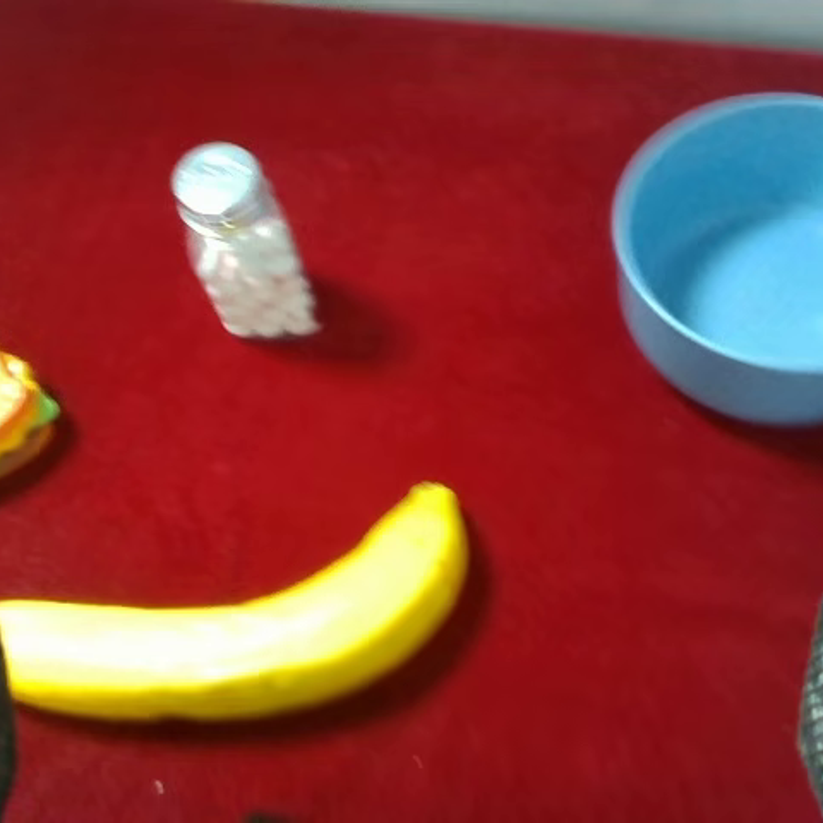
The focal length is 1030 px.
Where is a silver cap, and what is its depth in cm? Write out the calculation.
Pixel: (218, 184)
Endpoints: (176, 199), (259, 171)
Span in the image = √((259 − 176)² + (199 − 171)²) = 88 px
Actual span ≈ 3.1 cm
Distance = focal length × actual span / span in the image = 1030 × 3.1 / 88 = 36.3 cm
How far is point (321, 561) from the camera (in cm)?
37.9
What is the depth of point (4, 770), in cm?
10.6
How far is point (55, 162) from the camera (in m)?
0.499
